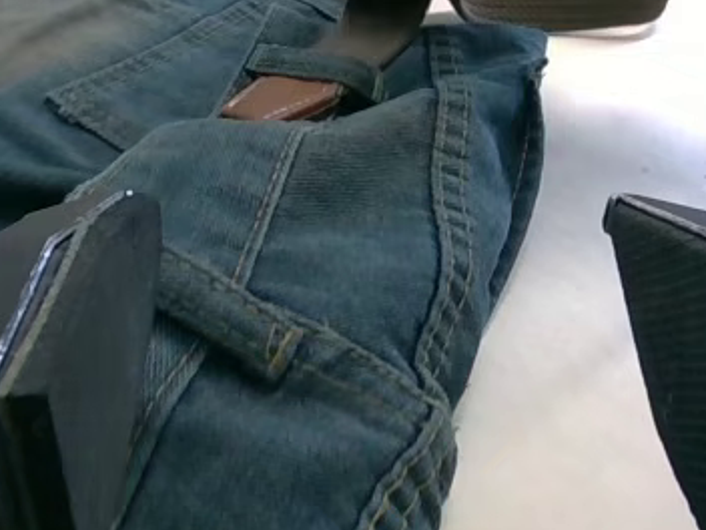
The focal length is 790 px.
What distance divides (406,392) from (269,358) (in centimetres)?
3.0

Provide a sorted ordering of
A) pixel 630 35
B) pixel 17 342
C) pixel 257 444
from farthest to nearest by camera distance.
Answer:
1. pixel 630 35
2. pixel 257 444
3. pixel 17 342

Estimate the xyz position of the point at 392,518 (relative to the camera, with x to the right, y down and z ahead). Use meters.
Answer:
(0.007, 0.047, 0.152)

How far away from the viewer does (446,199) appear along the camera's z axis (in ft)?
0.720

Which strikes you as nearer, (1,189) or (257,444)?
(257,444)

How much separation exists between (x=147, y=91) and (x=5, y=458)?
22.6 centimetres

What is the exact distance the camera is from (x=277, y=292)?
7.21 inches

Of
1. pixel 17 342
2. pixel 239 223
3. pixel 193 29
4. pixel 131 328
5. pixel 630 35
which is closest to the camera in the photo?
pixel 17 342

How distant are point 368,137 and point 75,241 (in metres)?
0.166

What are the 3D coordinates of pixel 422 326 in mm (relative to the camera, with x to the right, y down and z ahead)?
(16, 14, 188)

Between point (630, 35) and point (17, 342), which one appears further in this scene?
point (630, 35)

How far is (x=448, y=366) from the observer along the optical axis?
0.612ft

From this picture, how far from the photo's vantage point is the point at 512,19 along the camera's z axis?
321 mm

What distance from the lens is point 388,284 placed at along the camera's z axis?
0.633ft

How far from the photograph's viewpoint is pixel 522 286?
0.251m

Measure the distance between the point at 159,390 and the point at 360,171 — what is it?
0.092 m

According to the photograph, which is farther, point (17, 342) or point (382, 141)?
point (382, 141)

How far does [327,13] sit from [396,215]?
0.565ft

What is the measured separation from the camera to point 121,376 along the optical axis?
3.16 inches

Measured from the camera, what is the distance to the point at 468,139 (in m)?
0.238

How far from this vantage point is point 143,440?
0.152 meters

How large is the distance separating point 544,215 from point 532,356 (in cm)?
7.2

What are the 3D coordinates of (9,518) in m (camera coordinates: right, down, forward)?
(-0.027, 0.020, 0.062)
